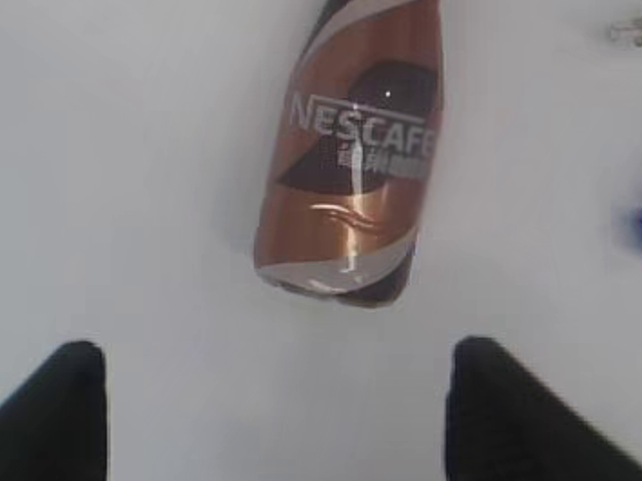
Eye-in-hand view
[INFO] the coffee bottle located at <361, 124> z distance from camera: 30 centimetres.
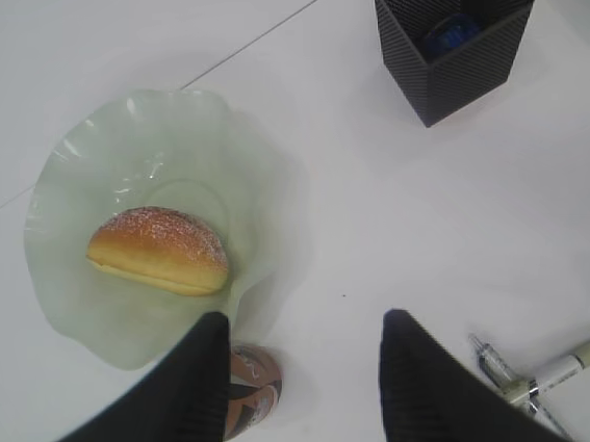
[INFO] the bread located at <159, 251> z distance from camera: 38 centimetres.
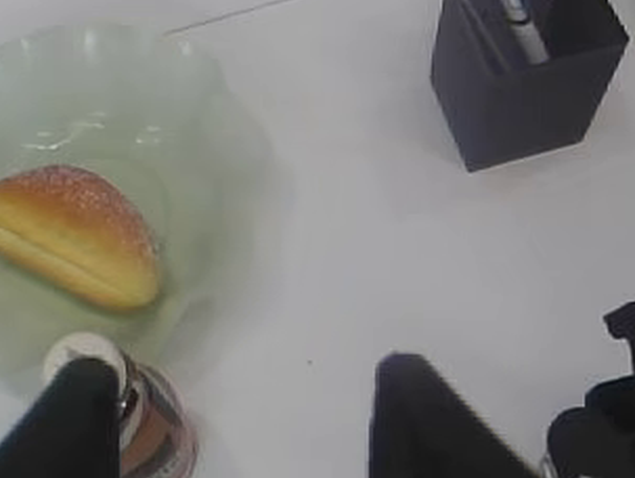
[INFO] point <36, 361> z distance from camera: 53 centimetres.
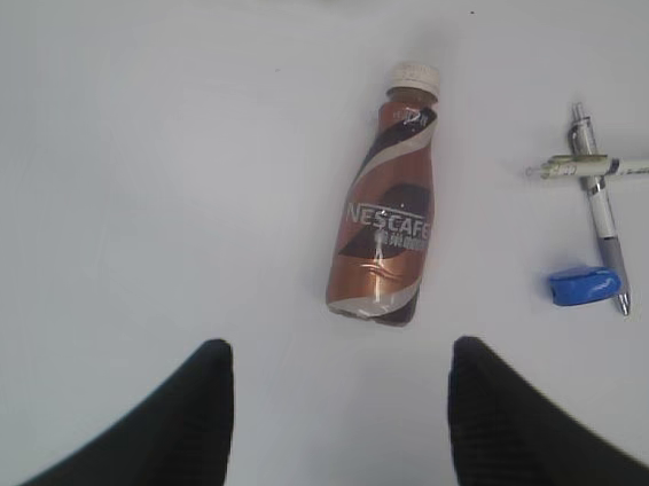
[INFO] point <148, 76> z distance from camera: 39 centimetres.
